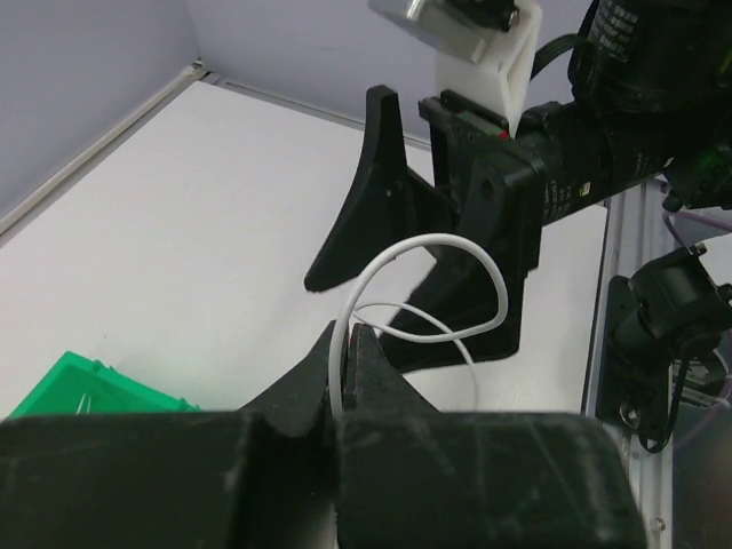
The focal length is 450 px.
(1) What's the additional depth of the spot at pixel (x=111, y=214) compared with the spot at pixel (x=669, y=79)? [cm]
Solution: From the viewpoint, the spot at pixel (x=111, y=214) is farther than the spot at pixel (x=669, y=79) by approximately 38.6 cm.
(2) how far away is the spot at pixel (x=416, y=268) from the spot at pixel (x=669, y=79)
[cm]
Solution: From the spot at pixel (x=669, y=79) to the spot at pixel (x=416, y=268) it is 38.5 cm.
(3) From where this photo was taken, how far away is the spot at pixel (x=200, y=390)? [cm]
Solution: From the viewpoint of this photo, the spot at pixel (x=200, y=390) is 45.4 cm away.
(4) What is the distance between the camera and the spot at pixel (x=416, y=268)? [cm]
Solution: The photo places the spot at pixel (x=416, y=268) at a depth of 56.3 cm.
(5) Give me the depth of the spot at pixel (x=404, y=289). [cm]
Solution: From the look of it, the spot at pixel (x=404, y=289) is 54.3 cm from the camera.
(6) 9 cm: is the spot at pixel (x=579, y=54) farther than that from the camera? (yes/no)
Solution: Yes
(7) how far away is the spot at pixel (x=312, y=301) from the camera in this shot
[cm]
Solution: Measured from the camera, the spot at pixel (x=312, y=301) is 52.4 cm away.
